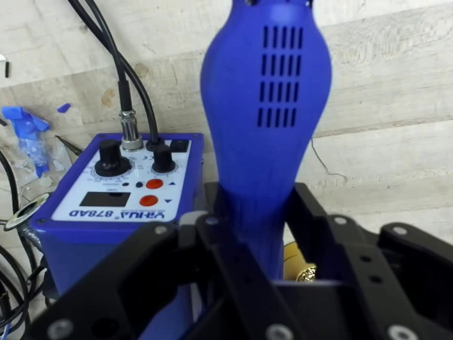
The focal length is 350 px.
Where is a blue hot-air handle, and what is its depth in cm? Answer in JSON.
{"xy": [265, 80], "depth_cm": 12.6}
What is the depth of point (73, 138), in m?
0.330
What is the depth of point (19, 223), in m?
0.325
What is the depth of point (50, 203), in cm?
22.6
